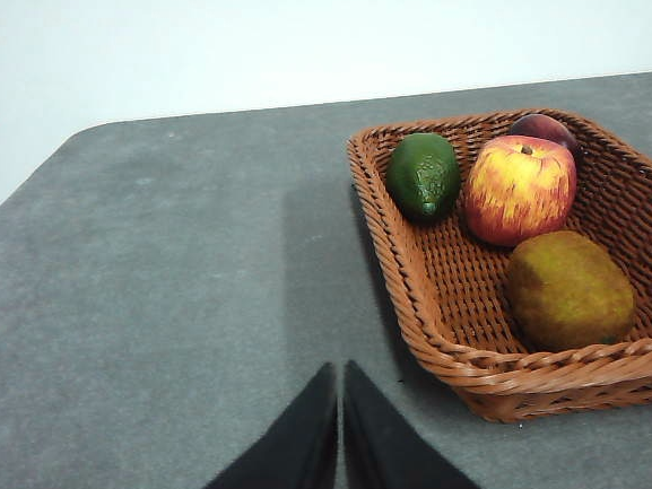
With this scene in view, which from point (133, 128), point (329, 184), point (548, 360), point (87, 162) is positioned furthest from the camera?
point (133, 128)

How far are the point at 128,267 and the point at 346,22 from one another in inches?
17.42

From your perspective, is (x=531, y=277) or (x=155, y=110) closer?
(x=531, y=277)

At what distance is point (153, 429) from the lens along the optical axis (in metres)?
0.260

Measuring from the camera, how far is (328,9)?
2.148 ft

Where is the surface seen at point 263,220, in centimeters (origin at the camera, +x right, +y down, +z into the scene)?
(-5.3, -2.0, 44.1)

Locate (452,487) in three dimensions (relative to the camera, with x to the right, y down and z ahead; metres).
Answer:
(0.018, 0.034, 0.071)

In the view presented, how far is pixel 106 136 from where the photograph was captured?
2.181 ft

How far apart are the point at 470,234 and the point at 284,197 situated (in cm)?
18.3

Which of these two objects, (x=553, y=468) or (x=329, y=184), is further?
(x=329, y=184)

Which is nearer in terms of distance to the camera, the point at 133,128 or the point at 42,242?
the point at 42,242

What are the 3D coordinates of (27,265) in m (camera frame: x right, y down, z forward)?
(-0.230, 0.017, 0.405)

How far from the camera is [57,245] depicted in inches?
16.94

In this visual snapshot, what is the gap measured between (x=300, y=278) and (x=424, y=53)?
1.509ft

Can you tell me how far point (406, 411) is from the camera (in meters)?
0.256

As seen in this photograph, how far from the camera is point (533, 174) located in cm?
31.2

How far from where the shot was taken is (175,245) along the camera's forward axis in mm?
416

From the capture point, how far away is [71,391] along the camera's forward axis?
28.7 cm

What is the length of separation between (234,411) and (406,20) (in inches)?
22.56

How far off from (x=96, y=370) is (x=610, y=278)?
0.280m

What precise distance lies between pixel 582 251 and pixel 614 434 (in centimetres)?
8.8

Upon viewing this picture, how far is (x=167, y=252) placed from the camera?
0.406 metres

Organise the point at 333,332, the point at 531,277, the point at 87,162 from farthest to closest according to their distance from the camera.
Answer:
the point at 87,162 > the point at 333,332 > the point at 531,277
